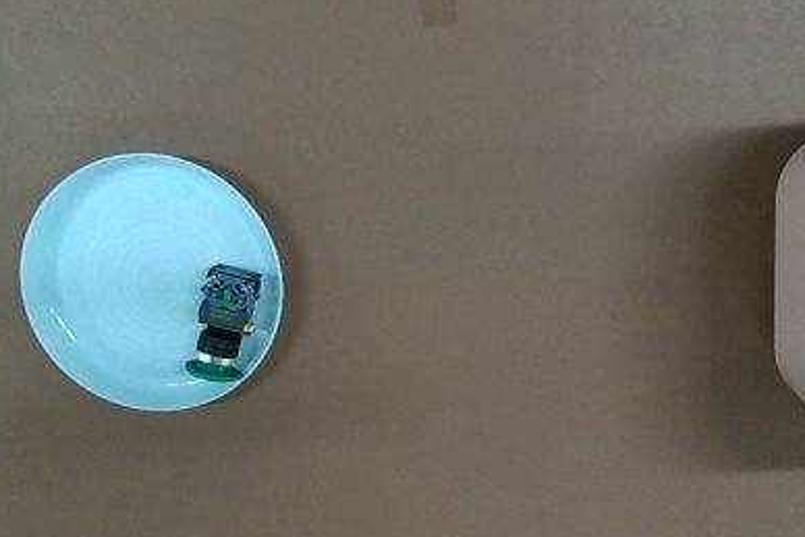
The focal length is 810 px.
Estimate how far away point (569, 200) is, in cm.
56.4
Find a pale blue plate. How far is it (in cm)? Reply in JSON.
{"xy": [121, 245], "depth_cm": 57.1}
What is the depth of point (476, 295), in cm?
57.9
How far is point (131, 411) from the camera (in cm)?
59.9
